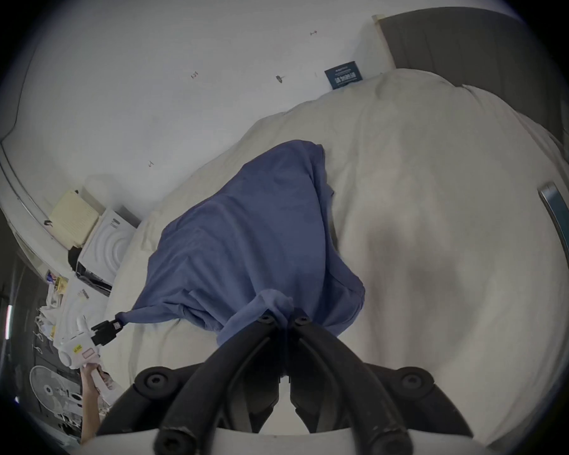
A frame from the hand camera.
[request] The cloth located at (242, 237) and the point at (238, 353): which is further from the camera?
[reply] The cloth located at (242, 237).
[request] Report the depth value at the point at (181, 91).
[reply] About 67.4 cm.
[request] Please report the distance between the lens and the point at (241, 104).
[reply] About 78.4 cm.
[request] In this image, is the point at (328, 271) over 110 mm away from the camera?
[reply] Yes.
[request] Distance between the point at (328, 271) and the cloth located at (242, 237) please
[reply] About 12.3 cm.
